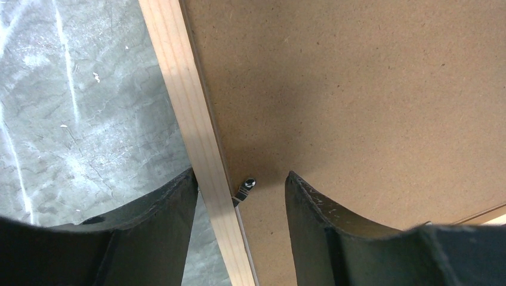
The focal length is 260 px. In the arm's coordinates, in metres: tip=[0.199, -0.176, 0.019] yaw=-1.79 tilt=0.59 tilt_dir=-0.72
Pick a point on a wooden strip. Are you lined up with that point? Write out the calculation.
Wooden strip: at (162, 12)
Going straight down, the gripper lands at: (239, 170)
Gap right in the image: about -0.035 m
Gap up in the image: about 0.082 m
Image right, in the arm's axes = (cos(yaw), sin(yaw)) = (cos(-1.79), sin(-1.79)) = (-0.217, -0.976)
Image up, in the arm's axes = (-sin(yaw), cos(yaw)) = (0.976, -0.217)
Move = gap right * image right + gap up * image up = -0.035 * (-0.217, -0.976) + 0.082 * (0.976, -0.217) = (0.088, 0.016) m
Goal = tip + move = (0.199, -0.176) + (0.088, 0.016) = (0.287, -0.160) m
Distance to move = sqrt(0.088^2 + 0.016^2) = 0.089 m
Lined up (within 0.02 m)? 0.089 >= 0.02, so no
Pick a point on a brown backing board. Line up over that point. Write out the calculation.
Brown backing board: at (357, 84)
Going straight down, the gripper lands at: (239, 170)
Gap right in the image: about 0.069 m
Gap up in the image: about 0.049 m
Image right, in the arm's axes = (cos(yaw), sin(yaw)) = (cos(-1.79), sin(-1.79)) = (-0.217, -0.976)
Image up, in the arm's axes = (-sin(yaw), cos(yaw)) = (0.976, -0.217)
Move = gap right * image right + gap up * image up = 0.069 * (-0.217, -0.976) + 0.049 * (0.976, -0.217) = (0.033, -0.078) m
Goal = tip + move = (0.199, -0.176) + (0.033, -0.078) = (0.232, -0.254) m
Distance to move = sqrt(0.033^2 + (-0.078)^2) = 0.085 m
Lined up to begin with (within 0.02 m)? 0.085 >= 0.02, so no
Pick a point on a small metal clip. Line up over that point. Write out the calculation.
Small metal clip: at (246, 186)
Going straight down, the gripper lands at: (239, 170)
Gap right in the image: about 0.004 m
Gap up in the image: about -0.010 m
Image right, in the arm's axes = (cos(yaw), sin(yaw)) = (cos(-1.79), sin(-1.79)) = (-0.217, -0.976)
Image up, in the arm's axes = (-sin(yaw), cos(yaw)) = (0.976, -0.217)
Move = gap right * image right + gap up * image up = 0.004 * (-0.217, -0.976) + (-0.010) * (0.976, -0.217) = (-0.011, -0.002) m
Goal = tip + move = (0.199, -0.176) + (-0.011, -0.002) = (0.188, -0.178) m
Distance to move = sqrt((-0.011)^2 + (-0.002)^2) = 0.011 m
Lined up to begin with (within 0.02 m)? 0.011 < 0.02, so yes
